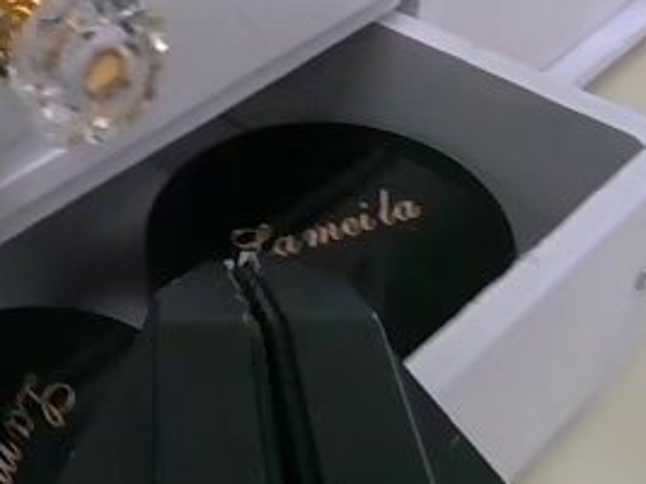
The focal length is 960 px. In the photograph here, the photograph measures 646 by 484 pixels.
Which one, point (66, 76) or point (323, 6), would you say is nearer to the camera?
point (66, 76)

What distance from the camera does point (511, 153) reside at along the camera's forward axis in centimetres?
15.3

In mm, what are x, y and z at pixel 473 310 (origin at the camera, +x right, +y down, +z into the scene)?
(17, 8, 114)

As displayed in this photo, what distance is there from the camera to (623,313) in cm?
15.1

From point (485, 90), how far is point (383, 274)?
0.108ft

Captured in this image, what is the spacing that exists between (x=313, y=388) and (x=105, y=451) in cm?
1.5

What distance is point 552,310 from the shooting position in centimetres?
12.3

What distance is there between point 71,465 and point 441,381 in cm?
5.2

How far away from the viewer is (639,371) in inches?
7.65

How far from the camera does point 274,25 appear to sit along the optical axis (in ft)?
0.445

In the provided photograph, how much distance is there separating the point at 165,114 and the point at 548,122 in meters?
0.057

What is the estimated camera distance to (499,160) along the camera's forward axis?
0.508 ft

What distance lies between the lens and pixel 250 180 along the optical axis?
15.5 cm

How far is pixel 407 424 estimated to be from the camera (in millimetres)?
69

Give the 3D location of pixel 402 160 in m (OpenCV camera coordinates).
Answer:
(0.012, -0.013, 0.158)

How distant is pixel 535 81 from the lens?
0.148 metres

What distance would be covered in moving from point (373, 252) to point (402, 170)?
18 millimetres

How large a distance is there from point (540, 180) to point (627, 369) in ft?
0.194

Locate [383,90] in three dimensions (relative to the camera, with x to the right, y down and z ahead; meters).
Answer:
(0.010, -0.025, 0.162)
